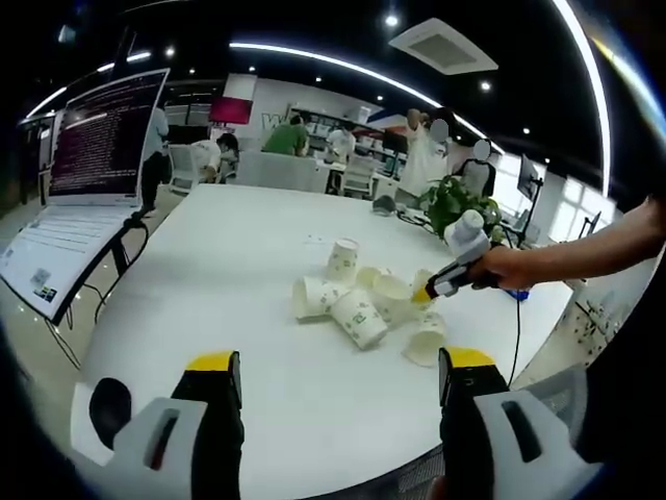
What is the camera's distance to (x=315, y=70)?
3487mm

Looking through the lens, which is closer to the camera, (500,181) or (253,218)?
(253,218)

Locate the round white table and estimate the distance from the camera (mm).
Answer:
(239, 271), 445 mm

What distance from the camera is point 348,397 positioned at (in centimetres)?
25.4

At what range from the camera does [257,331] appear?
0.32 m

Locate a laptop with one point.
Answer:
[88, 188]

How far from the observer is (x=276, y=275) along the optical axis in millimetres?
469

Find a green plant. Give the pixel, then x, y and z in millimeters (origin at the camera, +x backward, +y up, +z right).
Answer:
(450,198), at (-774, 205, 442)

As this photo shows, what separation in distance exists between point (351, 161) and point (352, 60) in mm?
2142

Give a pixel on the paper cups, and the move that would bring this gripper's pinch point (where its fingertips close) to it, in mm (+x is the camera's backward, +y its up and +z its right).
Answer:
(364, 302), offset (-225, -35, 45)

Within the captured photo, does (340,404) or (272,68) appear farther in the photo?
(272,68)

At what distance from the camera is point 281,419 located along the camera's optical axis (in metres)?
0.20

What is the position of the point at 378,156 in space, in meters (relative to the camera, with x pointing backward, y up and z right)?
(-4.942, 2.265, 0.966)

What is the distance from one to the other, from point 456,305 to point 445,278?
0.23 meters

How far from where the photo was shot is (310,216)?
0.85 m

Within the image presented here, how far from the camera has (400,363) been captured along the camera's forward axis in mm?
325

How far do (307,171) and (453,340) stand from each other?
1.09 metres

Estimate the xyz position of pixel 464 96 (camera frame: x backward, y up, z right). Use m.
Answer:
(-3.044, 3.079, 2.530)

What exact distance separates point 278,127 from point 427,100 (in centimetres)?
363.5

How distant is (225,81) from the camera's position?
3.17 metres

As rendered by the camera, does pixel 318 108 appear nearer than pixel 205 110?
No
